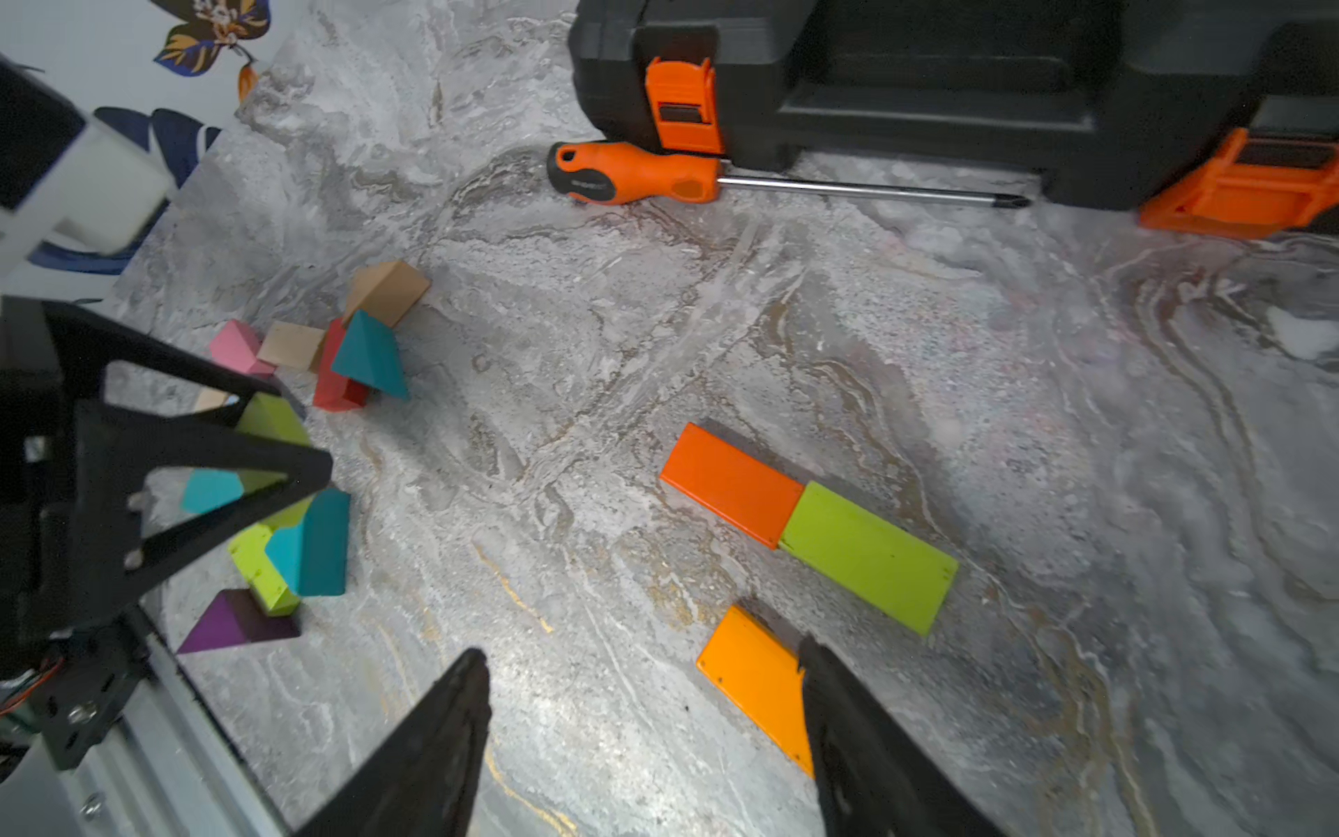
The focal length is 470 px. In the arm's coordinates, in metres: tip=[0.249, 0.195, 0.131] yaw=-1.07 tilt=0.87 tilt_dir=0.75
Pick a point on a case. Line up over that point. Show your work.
Case: pixel (942, 86)
Spot straight below the gripper: (723, 640)
Offset right in the image ≈ 0.115 m
Offset up in the image ≈ 0.220 m
Image right, in the arm's axes = (cos(yaw), sin(yaw)) = (cos(-1.07), sin(-1.07)) = (0.480, -0.877)
Image up, in the arm's axes = (-sin(yaw), cos(yaw)) = (0.877, 0.480)
Move = offset right × image right + offset up × image up = 0.115 × (0.480, -0.877) + 0.220 × (0.877, 0.480) = (0.248, 0.005) m
Goal = tip + move = (0.249, 0.195) + (0.248, 0.005) = (0.497, 0.200) m
Distance to move = √(0.248² + 0.005²) = 0.248 m
Already lined up (within 0.02 m)? 0.248 ≥ 0.02, so no
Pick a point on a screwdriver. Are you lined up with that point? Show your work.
Screwdriver: pixel (638, 174)
Spot straight below the gripper: (723, 640)
Offset right in the image ≈ -0.037 m
Offset up in the image ≈ 0.230 m
Image right, in the arm's axes = (cos(yaw), sin(yaw)) = (cos(-1.07), sin(-1.07)) = (0.480, -0.877)
Image up, in the arm's axes = (-sin(yaw), cos(yaw)) = (0.877, 0.480)
Move = offset right × image right + offset up × image up = -0.037 × (0.480, -0.877) + 0.230 × (0.877, 0.480) = (0.184, 0.143) m
Goal = tip + move = (0.249, 0.195) + (0.184, 0.143) = (0.433, 0.338) m
Distance to move = √(0.184² + 0.143²) = 0.233 m
Lined up (within 0.02 m)? 0.233 ≥ 0.02, so no
